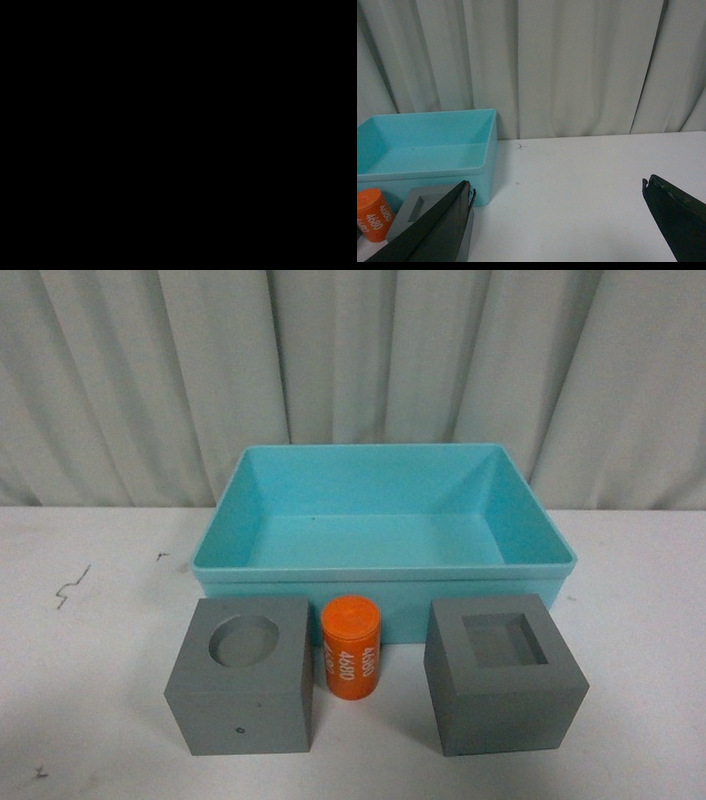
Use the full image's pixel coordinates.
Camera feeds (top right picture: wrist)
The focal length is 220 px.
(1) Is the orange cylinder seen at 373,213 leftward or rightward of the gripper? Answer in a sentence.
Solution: In the photo, the orange cylinder seen at 373,213 is found to the left of the gripper.
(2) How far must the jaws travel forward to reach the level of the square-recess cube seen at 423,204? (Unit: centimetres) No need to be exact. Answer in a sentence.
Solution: The fingertips would draw even with the square-recess cube seen at 423,204 after a forward move of 16 cm.
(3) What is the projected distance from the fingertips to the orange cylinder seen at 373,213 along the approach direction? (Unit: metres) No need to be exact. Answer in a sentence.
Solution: Measured along the approach axis, the fingertips are short of the orange cylinder seen at 373,213 by 0.15 m.
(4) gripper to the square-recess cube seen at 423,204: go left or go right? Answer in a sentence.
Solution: To reach the square-recess cube seen at 423,204, the hand has to go left.
